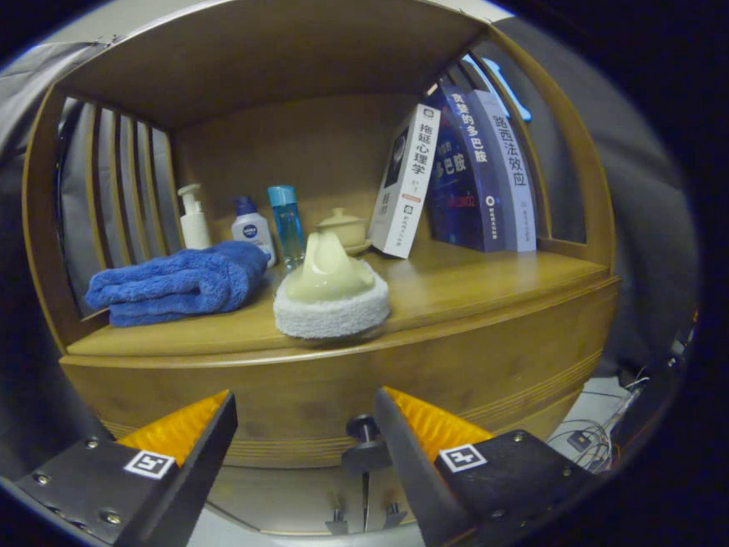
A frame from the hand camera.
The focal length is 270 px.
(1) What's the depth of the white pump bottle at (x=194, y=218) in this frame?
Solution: Approximately 370 millimetres
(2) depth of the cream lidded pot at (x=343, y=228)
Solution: Approximately 379 millimetres
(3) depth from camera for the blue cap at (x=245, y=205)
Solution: Approximately 392 millimetres
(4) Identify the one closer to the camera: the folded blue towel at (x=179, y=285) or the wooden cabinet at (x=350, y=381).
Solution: The wooden cabinet
